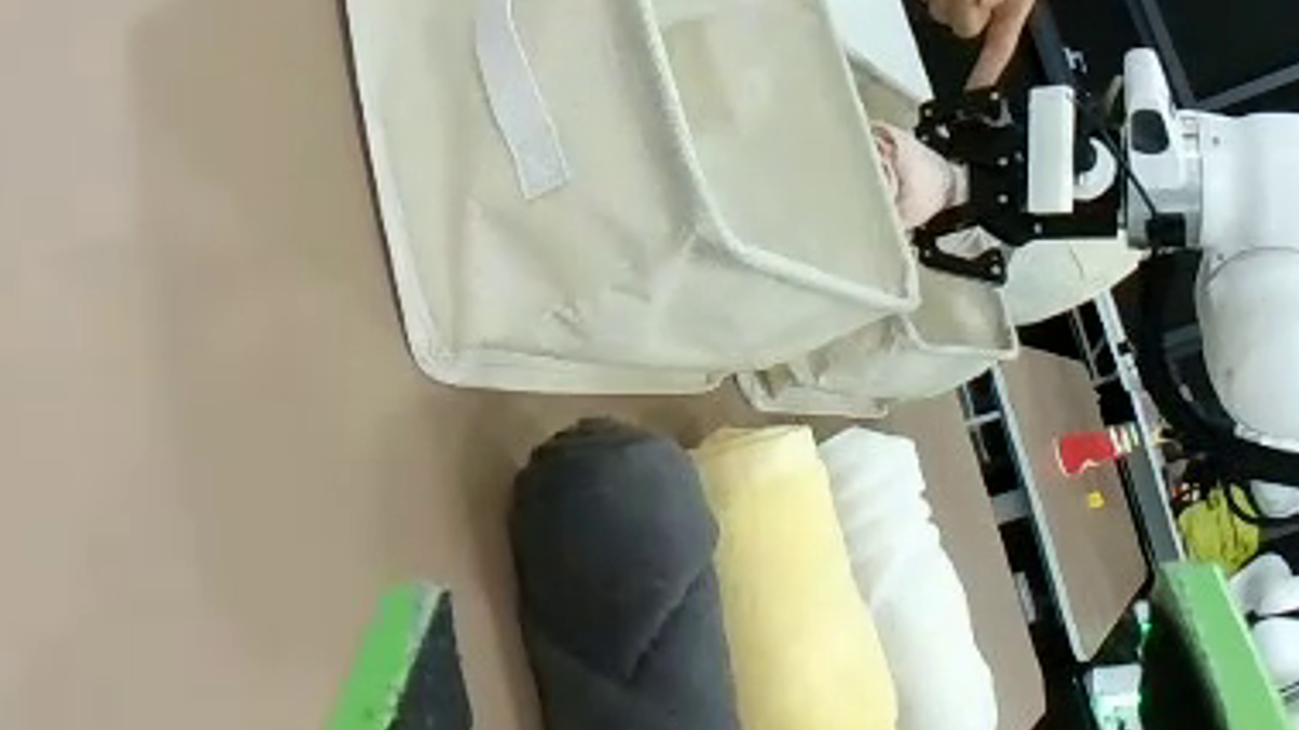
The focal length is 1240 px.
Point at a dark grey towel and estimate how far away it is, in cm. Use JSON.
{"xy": [639, 694], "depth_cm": 42.9}
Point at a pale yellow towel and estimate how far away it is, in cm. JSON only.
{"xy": [796, 635], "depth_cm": 57.5}
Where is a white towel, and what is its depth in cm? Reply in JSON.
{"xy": [916, 594], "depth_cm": 73.1}
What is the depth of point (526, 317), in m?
0.464
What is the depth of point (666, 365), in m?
0.565
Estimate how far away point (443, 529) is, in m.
0.445
